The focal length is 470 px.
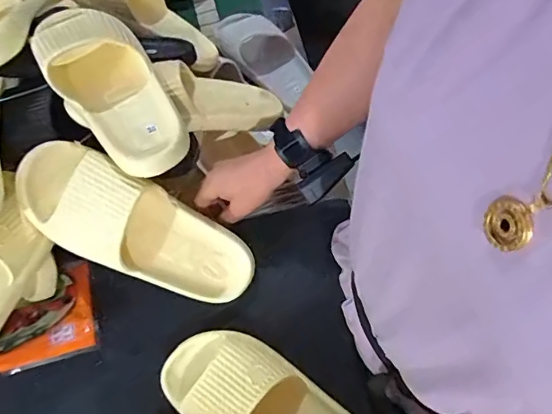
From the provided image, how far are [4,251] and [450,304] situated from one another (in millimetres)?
463

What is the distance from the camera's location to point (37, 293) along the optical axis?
1.905 ft

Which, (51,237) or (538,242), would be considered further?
(51,237)

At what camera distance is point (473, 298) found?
233 millimetres

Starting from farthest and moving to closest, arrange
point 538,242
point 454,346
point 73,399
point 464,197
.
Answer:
point 73,399
point 454,346
point 464,197
point 538,242

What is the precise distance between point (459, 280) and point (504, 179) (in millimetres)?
63

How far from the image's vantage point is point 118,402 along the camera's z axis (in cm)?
53.7

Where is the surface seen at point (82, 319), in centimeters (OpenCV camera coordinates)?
(-22.3, 13.2, 56.9)

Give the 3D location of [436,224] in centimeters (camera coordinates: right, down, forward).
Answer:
(8.9, 1.0, 25.1)

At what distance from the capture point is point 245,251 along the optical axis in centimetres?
57.5

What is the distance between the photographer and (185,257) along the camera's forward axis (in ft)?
1.843

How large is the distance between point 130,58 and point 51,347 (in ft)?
1.109

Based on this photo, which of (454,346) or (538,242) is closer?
(538,242)

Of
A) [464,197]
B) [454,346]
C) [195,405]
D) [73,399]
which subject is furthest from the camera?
[73,399]

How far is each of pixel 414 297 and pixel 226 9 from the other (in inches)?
30.95

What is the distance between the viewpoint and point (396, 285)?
12.49 inches

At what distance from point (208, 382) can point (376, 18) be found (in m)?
0.406

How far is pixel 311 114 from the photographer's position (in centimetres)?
50.8

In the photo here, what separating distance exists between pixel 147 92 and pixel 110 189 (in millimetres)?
116

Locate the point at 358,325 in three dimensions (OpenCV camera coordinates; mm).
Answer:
(84, 119, 465)

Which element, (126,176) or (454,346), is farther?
(126,176)

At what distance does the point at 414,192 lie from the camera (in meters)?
0.261

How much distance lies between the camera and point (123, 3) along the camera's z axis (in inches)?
28.12
